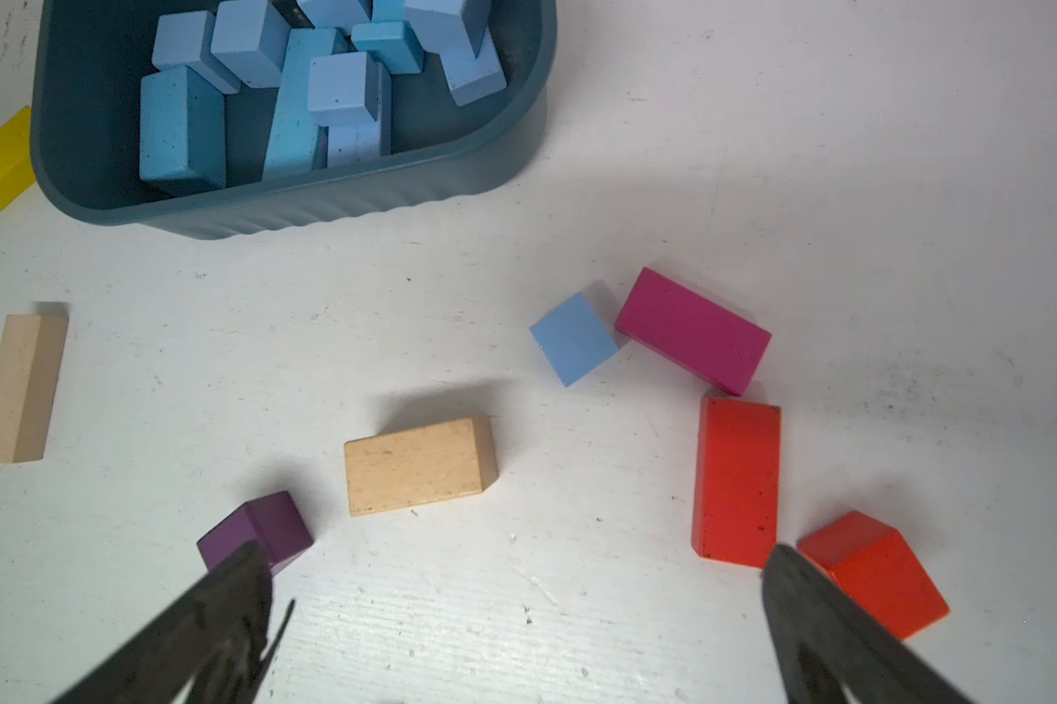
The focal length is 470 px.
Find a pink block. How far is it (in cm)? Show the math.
Location: (670, 319)
Edge pixels: (676, 363), (710, 300)
Apparent size = √((710 - 676)² + (363 - 300)²) = 72 px
True size ≈ 3.0 cm
Distance from the camera = focal length · true size / apparent size = 470 · 3.0 / 72 = 19.6 cm
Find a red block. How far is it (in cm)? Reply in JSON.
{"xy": [860, 552], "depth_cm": 17.0}
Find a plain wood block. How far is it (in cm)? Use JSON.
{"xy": [424, 465], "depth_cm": 19.8}
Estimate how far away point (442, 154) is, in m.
0.180
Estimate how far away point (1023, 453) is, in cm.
19.2
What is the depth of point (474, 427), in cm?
20.0
